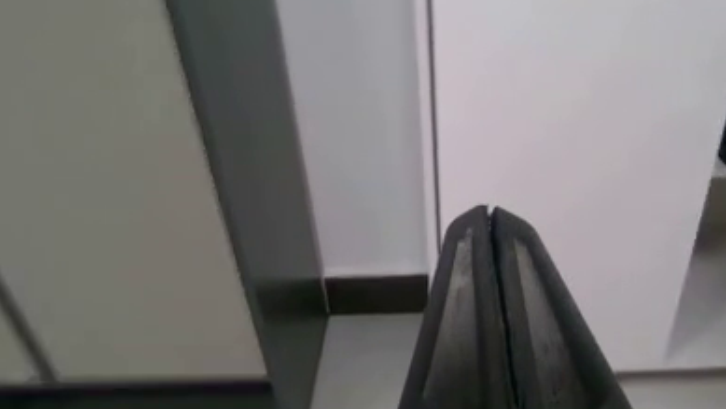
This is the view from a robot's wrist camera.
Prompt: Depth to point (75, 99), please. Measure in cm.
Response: about 49.0cm

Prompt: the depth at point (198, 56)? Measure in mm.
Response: about 478mm

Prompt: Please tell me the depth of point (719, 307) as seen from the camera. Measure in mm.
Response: about 630mm

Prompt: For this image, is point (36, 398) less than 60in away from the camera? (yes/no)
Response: yes

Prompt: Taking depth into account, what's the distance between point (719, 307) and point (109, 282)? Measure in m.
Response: about 0.619m

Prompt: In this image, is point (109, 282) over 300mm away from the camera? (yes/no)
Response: yes

